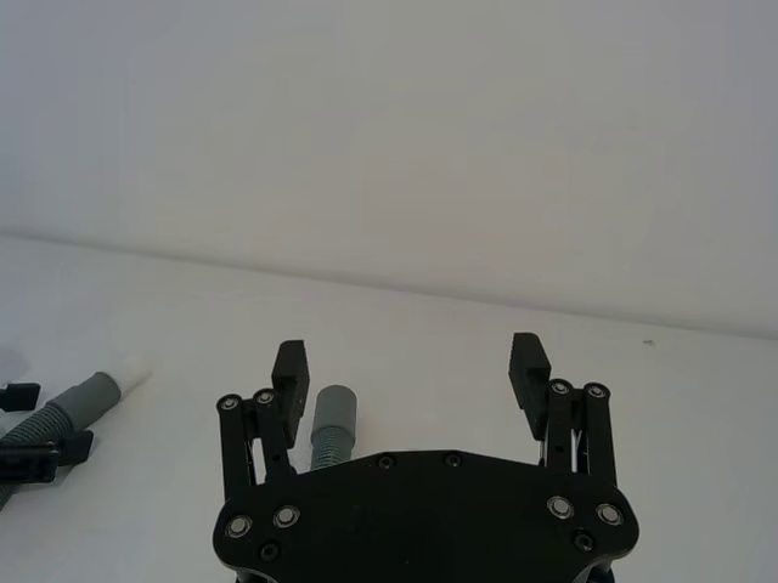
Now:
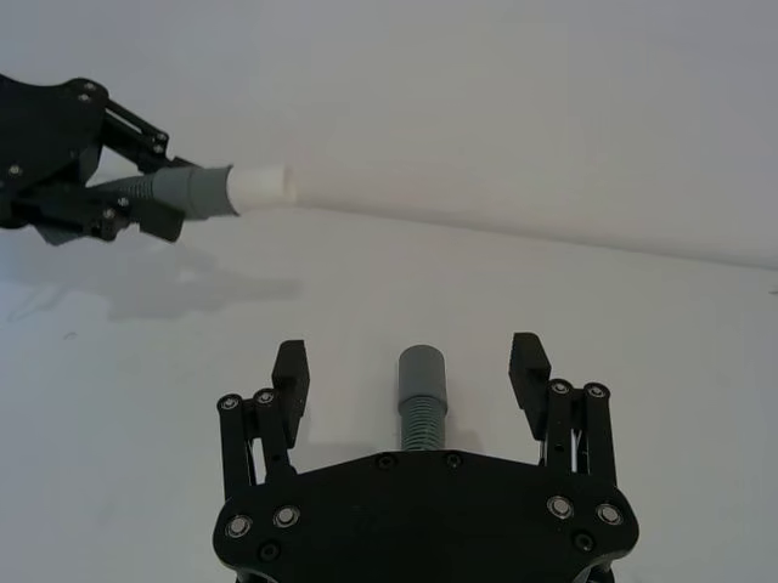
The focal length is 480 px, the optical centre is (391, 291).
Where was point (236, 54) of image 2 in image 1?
[186, 131]
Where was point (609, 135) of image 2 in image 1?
[504, 208]
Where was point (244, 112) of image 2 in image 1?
[192, 181]
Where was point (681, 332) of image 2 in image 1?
[568, 374]
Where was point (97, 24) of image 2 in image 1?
[60, 102]
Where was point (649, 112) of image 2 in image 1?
[533, 190]
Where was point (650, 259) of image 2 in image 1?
[548, 314]
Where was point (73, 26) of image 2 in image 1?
[37, 102]
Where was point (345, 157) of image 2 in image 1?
[282, 222]
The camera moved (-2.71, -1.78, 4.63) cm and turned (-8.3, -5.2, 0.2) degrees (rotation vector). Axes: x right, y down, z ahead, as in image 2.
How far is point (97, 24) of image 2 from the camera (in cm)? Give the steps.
Same point in image 1: (60, 102)
Lens distortion: small
With the camera's turn undone = (60, 102) rotated by (8.3, 5.2, -0.2) degrees = (100, 31)
Disparity in y = 31 - 24 = 7 px, too small to triangulate
Depth by eye: about 44.2 cm
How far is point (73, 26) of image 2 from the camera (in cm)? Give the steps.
Same point in image 1: (37, 102)
Lens distortion: small
With the camera's turn undone = (37, 102) rotated by (8.3, 5.2, -0.2) degrees = (78, 32)
Disparity in y = 32 - 26 = 6 px, too small to triangulate
Depth by eye: about 44.9 cm
